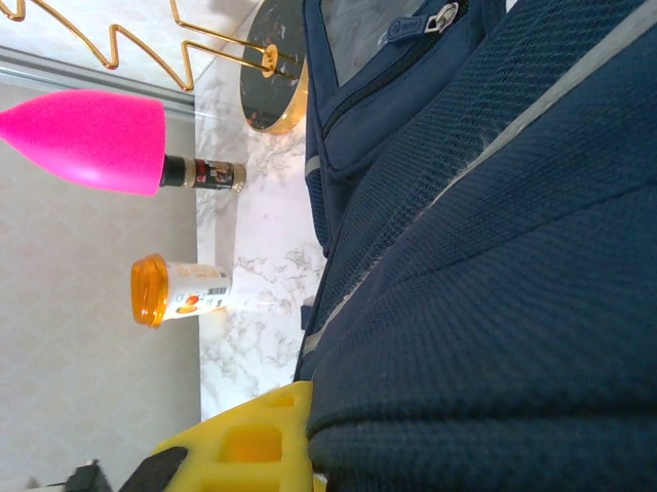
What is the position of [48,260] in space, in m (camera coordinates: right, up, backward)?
(-0.418, -0.017, -0.599)

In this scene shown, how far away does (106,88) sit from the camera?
657mm

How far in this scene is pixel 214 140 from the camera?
2.033 feet

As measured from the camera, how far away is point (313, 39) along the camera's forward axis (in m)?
0.28

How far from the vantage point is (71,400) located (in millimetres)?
596

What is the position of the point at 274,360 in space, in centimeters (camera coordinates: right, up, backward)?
(-6.1, -12.6, -45.9)

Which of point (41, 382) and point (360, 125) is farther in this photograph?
point (41, 382)

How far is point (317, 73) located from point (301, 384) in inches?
9.35

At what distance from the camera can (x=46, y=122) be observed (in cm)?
29.2

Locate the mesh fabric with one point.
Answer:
[482,256]

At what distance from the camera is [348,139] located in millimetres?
240

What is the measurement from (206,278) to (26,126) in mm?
283

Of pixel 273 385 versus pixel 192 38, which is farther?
pixel 192 38

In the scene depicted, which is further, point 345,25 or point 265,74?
point 265,74

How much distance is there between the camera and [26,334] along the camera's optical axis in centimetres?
57.2

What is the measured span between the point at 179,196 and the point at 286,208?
1.210 feet

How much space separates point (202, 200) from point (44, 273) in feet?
0.83

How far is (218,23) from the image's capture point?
0.55 m
